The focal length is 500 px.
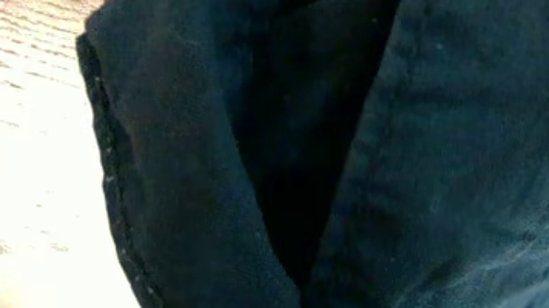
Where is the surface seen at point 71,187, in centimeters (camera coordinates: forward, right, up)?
(18.9, -7.5, -1.2)

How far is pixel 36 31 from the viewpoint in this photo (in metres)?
0.168

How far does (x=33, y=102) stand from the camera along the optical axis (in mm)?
176

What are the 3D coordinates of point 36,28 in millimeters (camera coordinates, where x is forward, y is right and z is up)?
(167, -77, 40)

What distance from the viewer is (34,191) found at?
0.614ft

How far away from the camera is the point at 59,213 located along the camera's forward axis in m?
0.192

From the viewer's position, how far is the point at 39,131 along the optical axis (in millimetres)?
180

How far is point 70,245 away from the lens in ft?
0.648

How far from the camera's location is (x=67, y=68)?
174 mm

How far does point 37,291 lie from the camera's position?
0.664 ft

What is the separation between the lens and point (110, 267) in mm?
204
